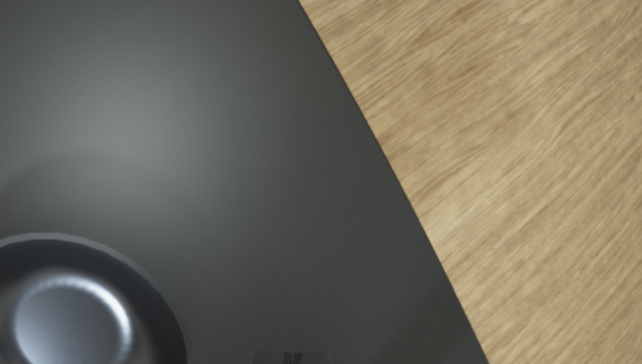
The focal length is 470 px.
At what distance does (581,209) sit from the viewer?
4.840ft

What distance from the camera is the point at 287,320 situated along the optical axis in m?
0.265

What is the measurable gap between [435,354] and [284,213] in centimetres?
16.1

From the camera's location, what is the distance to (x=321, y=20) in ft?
3.309

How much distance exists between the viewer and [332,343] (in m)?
0.280

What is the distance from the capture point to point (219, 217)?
0.238 metres

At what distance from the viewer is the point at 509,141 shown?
4.199ft

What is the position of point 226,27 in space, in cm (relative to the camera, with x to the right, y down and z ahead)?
(-4.7, -7.6, 22.1)

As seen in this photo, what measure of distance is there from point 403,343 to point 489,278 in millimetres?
1167

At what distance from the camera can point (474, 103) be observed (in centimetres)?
120.6

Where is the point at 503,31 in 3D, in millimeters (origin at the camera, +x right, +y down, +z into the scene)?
(505, -424, 1201)

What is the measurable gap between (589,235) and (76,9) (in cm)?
175.0

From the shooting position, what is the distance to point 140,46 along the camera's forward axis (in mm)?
207

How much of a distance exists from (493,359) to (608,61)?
1.114 meters
